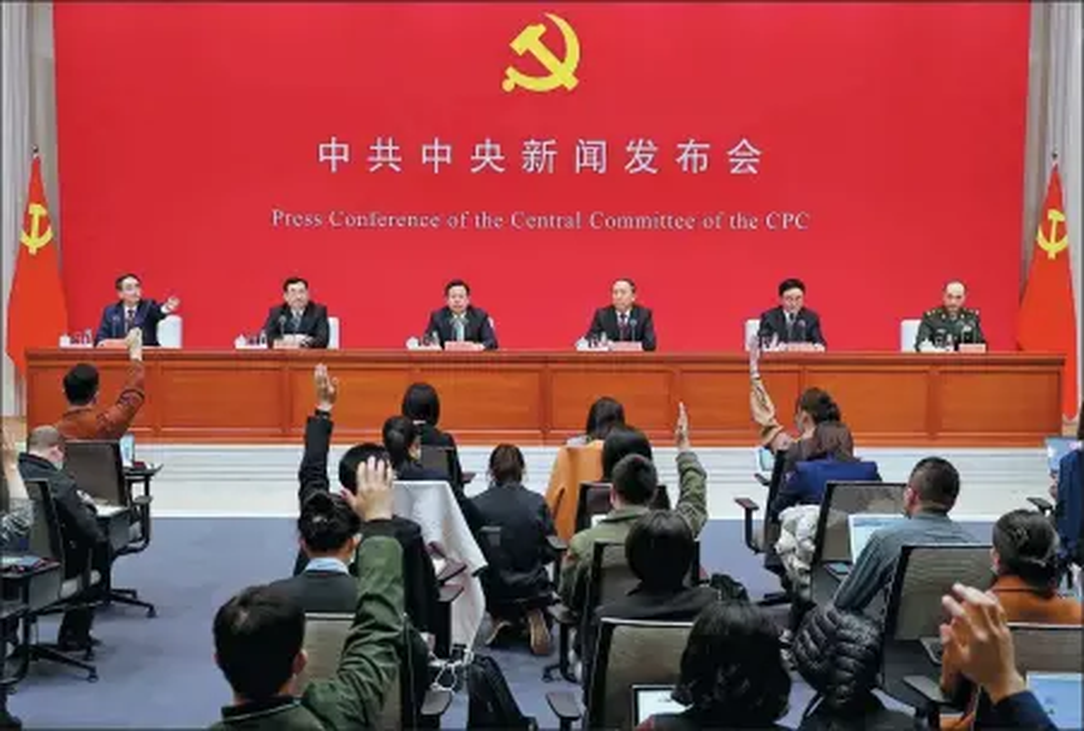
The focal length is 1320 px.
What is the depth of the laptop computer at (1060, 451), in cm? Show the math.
Opposite edges: (1055, 437), (1055, 473)
True size ≈ 16.5 cm
Apparent size = 473 - 437 = 36 px
Distance = focal length × true size / apparent size = 1320 × 16.5 / 36 = 605.0 cm
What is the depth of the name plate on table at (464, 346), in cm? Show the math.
Opposite edges: (443, 345), (484, 347)
True size ≈ 26.9 cm
Apparent size = √((484 - 443)² + (347 - 345)²) = 41 px
Distance = focal length × true size / apparent size = 1320 × 26.9 / 41 = 866.0 cm
